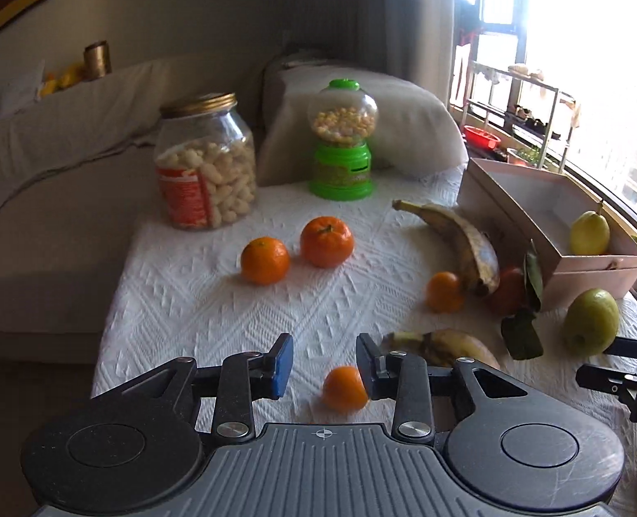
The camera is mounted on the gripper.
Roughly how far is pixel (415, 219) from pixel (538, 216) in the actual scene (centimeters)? Approximately 21.4 centimeters.
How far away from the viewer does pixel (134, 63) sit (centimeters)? Approximately 87.3 centimeters.
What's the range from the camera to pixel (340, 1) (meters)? Approximately 0.765 meters.
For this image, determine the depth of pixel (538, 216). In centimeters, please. Approximately 37.3 centimeters.
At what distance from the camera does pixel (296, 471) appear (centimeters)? Approximately 4.7 centimeters.
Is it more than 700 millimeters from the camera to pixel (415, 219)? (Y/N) N.
